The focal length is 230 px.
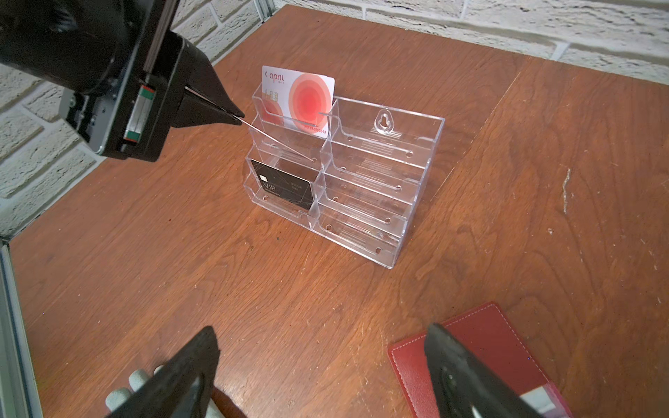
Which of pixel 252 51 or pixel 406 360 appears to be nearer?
pixel 406 360

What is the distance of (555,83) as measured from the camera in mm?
304

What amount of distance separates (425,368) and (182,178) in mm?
400

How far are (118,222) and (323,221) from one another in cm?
33.1

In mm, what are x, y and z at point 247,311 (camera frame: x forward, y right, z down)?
(259, -80, 112)

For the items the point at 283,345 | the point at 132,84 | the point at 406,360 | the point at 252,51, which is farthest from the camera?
the point at 252,51

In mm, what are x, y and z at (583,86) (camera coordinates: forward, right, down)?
(294, 331, -138)

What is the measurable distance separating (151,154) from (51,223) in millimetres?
453

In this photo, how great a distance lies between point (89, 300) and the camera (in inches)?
12.37

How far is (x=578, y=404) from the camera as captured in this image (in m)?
0.175

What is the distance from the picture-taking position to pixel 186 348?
0.077 meters

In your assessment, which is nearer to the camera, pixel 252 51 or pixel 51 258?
pixel 51 258

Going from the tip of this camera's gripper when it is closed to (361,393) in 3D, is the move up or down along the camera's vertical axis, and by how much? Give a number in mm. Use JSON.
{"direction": "down", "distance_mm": 104}

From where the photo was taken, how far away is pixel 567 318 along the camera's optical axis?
0.647 feet

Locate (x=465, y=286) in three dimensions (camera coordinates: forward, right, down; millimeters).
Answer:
(223, 138, 74)

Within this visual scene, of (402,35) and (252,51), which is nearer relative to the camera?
(402,35)

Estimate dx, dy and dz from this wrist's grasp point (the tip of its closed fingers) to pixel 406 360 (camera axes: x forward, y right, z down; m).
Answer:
(0.107, 0.076, 0.076)

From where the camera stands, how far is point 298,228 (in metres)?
0.291

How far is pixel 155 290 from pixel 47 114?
1.346 ft

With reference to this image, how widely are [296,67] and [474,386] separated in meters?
0.486

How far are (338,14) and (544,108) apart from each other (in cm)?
41.8

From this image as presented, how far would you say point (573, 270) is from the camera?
0.211 metres

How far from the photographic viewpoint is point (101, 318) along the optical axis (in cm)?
29.7

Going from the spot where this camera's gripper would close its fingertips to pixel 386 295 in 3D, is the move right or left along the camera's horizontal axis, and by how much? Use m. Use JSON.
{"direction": "right", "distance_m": 0.067}

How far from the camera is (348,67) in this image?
1.349ft

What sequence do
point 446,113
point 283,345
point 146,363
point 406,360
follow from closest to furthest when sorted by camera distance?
point 406,360 < point 283,345 < point 146,363 < point 446,113

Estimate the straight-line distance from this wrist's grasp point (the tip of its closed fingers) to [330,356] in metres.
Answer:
0.154
